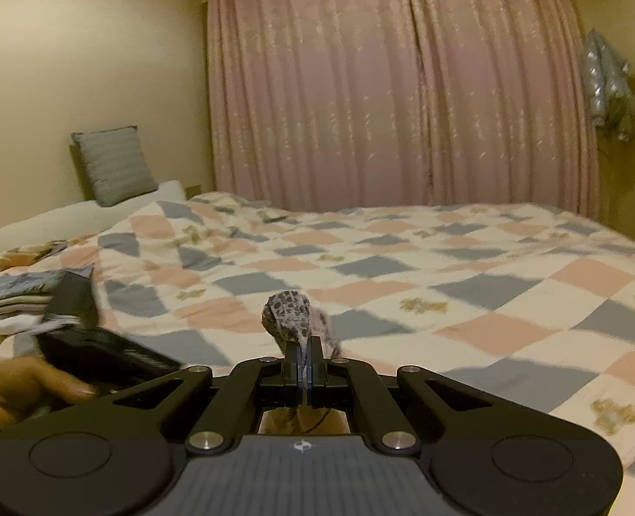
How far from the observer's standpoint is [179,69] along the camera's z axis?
1.722 metres

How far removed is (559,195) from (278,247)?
1785 millimetres

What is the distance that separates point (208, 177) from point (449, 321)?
6.808 ft

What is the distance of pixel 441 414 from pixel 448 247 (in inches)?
34.03

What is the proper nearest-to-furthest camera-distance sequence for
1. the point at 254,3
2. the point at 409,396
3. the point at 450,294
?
the point at 409,396 → the point at 450,294 → the point at 254,3

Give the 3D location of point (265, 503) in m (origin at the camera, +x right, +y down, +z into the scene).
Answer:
(-0.008, 0.038, 0.039)

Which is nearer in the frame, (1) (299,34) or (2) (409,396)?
(2) (409,396)

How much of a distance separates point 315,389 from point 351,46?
6.924 feet

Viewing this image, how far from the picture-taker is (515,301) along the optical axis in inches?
18.85

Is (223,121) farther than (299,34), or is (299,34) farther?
(223,121)

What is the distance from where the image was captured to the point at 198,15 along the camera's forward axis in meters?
1.786

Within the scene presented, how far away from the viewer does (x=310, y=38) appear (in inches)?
68.45

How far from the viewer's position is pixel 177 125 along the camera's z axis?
179.1cm

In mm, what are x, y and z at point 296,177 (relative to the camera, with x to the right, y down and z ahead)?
(-138, -529, 2067)

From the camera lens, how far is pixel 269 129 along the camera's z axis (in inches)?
79.03

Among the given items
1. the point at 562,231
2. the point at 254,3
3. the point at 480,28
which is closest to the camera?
the point at 562,231

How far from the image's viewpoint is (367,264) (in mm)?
769

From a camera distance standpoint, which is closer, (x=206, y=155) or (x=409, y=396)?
(x=409, y=396)

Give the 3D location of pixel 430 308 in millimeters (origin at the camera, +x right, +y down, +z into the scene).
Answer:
(190, 84, 512)

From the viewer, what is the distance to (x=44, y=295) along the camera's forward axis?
450mm

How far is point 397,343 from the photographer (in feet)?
1.391

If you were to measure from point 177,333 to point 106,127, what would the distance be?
138.2cm

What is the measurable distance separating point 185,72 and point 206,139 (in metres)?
0.523
